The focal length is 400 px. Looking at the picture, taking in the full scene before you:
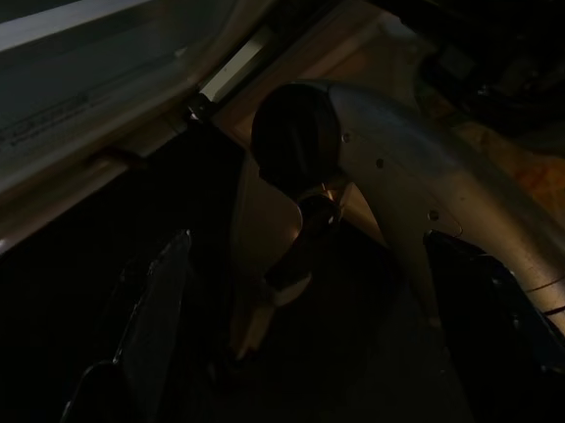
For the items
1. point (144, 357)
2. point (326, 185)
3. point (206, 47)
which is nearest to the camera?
point (144, 357)

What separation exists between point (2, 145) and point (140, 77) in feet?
0.481

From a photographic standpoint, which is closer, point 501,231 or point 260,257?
point 501,231

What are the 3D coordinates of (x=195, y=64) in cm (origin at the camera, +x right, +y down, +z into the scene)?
(-10.6, -18.0, 48.4)

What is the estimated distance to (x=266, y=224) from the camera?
37.5 cm

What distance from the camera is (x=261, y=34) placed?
1.474 feet

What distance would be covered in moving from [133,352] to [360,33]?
38.2 cm

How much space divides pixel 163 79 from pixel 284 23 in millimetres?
148

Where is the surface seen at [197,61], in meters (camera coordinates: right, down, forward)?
(-0.103, -0.184, 0.484)

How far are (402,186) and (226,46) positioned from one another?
0.315 meters

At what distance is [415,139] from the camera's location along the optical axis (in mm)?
257

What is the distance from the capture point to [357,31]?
0.382m

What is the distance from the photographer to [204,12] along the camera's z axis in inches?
15.14

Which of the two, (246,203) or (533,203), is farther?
(246,203)

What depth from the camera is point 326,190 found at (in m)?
0.343

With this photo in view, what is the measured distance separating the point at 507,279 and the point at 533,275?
0.160 metres

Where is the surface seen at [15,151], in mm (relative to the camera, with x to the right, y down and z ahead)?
(-216, -49, 321)

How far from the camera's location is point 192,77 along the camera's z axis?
0.507m

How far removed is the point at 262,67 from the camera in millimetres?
469

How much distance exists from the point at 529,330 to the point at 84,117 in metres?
0.392

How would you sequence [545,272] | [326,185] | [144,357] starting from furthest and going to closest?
[326,185]
[545,272]
[144,357]

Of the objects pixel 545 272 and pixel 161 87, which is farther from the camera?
pixel 161 87

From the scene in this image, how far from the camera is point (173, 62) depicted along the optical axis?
0.429 metres
